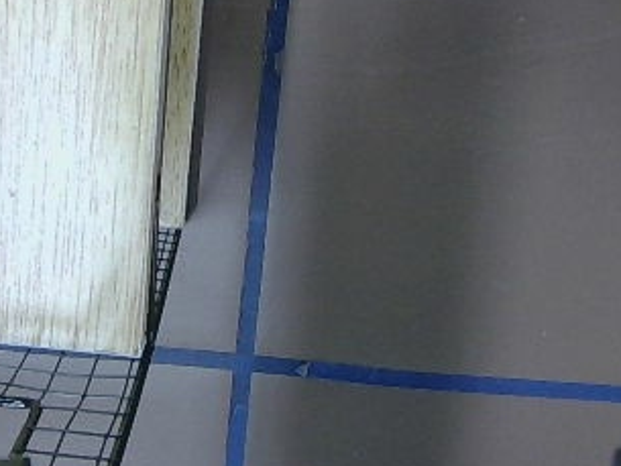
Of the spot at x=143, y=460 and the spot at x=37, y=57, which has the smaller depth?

the spot at x=37, y=57

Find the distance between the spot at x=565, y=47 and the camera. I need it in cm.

47.7 cm

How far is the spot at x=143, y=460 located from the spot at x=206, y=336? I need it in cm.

8.3 cm

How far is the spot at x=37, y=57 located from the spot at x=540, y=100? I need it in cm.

26.9 cm

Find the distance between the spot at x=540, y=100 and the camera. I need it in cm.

48.5 cm

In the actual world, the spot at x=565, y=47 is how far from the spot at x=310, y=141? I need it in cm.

13.6 cm

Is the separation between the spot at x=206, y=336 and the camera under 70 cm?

yep

